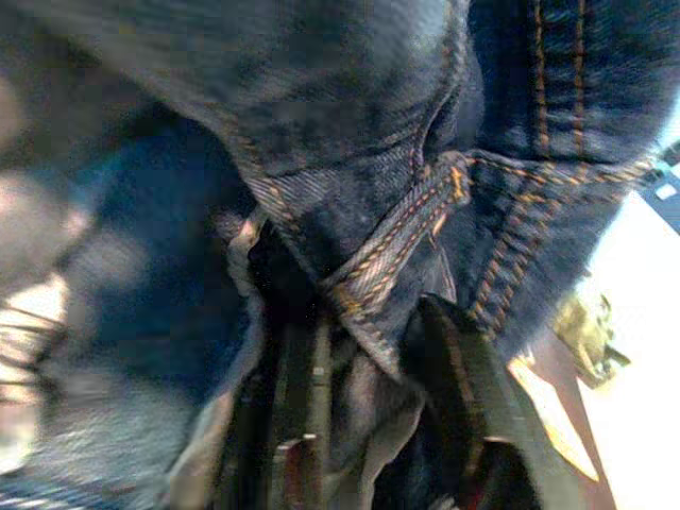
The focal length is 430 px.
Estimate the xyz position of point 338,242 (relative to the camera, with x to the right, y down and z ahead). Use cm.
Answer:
(0.0, -0.2, 8.2)

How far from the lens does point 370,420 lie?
94mm

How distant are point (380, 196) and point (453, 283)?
0.039 m

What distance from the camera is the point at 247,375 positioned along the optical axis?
0.256 feet

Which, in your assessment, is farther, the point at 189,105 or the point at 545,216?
the point at 545,216

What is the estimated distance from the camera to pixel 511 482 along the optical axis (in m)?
0.062

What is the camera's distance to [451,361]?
0.247 feet

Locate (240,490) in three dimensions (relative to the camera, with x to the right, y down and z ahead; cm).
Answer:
(-1.4, 3.4, 6.2)

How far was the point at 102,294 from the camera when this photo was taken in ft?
0.298

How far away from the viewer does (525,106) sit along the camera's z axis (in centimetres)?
8.9

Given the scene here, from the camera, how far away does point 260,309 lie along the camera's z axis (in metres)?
0.082

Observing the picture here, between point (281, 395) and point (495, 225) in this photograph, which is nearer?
point (281, 395)

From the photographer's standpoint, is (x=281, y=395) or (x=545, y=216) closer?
(x=281, y=395)

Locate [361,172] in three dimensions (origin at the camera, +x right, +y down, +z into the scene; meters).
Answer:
(0.004, -0.014, 0.077)

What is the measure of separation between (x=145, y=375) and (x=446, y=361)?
6.1 cm

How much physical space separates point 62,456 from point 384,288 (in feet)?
0.228

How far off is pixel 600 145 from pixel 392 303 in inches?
2.06

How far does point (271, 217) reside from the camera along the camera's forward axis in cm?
7.8

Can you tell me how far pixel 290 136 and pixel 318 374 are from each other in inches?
1.57

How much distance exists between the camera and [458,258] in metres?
0.106
